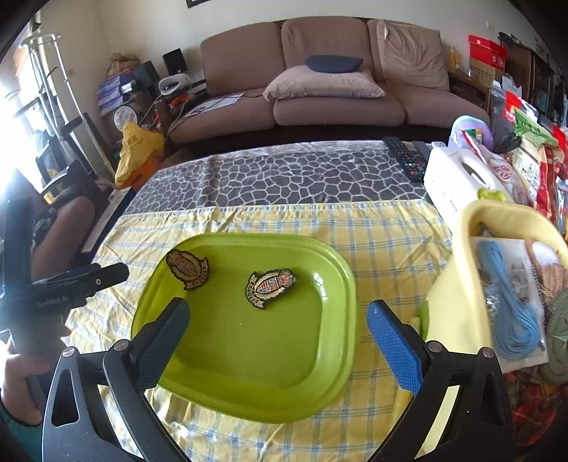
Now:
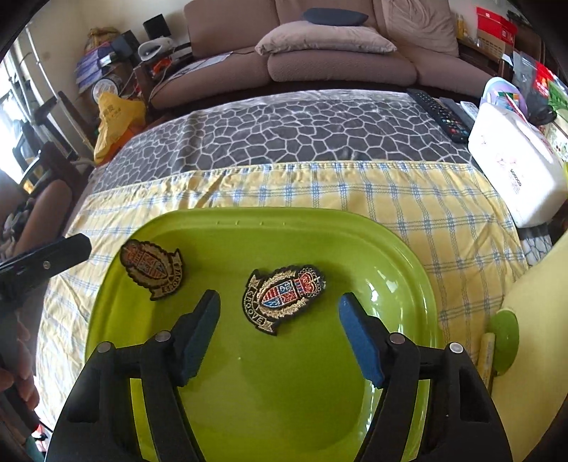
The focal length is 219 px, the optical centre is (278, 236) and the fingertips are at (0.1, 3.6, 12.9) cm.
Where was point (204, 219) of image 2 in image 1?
[224, 239]
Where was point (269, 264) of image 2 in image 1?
[263, 268]
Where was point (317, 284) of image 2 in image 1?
[290, 279]
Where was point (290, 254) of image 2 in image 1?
[276, 262]
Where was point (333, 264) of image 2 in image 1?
[301, 268]
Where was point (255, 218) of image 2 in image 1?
[255, 239]
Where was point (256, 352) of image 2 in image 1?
[252, 319]
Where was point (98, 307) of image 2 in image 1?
[145, 294]
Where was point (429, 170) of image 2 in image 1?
[382, 207]
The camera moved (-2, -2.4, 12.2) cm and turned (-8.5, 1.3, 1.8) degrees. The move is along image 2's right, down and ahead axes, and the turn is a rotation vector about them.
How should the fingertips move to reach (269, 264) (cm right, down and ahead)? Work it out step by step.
Same point in image 1: (263, 268)
Lens distortion: small
Without the rotation = (263, 268) rotated by (8.5, -1.3, -1.8) degrees = (259, 236)
Shift in y = 236 - 264 = -28 px
Pixels from centre = 236 - 236 = 0 px
Depth = (focal length · move down - pixels from centre · move ahead) / shift = (219 · (-2.4) - 0 · 12.2) / (-28) = (-525.6 - 0) / (-28) = -525.6 / (-28) = 18.8 cm
Right of the camera = (x - centre x) · depth / focal length = (269 - 278) · 18.8 / 219 = -0.8 cm
Down from the camera = (y - centre y) · depth / focal length = (264 - 236) · 18.8 / 219 = 2.4 cm
From the fingertips = (right, down, depth) - fingertips = (-0.8, 2.4, 18.8) - (0.1, 3.6, 12.9) = (-0.9, -1.2, 5.9) cm
Between the fingers? no
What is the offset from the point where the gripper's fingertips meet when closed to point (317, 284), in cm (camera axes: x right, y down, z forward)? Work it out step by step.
Same point in image 1: (290, 279)
Lens distortion: small
Without the rotation = (290, 279) rotated by (8.5, -1.3, -1.8) degrees = (286, 246)
Shift in y = 246 - 284 = -38 px
Pixels from centre = 246 - 236 = 10 px
Depth = (focal length · move down - pixels from centre · move ahead) / shift = (219 · (-2.4) - 10 · 12.2) / (-38) = (-525.6 - 122) / (-38) = -647.6 / (-38) = 17.0 cm
Right of the camera = (x - centre x) · depth / focal length = (317 - 278) · 17.0 / 219 = 3.0 cm
Down from the camera = (y - centre y) · depth / focal length = (284 - 236) · 17.0 / 219 = 3.7 cm
From the fingertips = (right, down, depth) - fingertips = (3.0, 3.7, 17.0) - (0.1, 3.6, 12.9) = (2.9, 0.1, 4.1) cm
Between the fingers? no
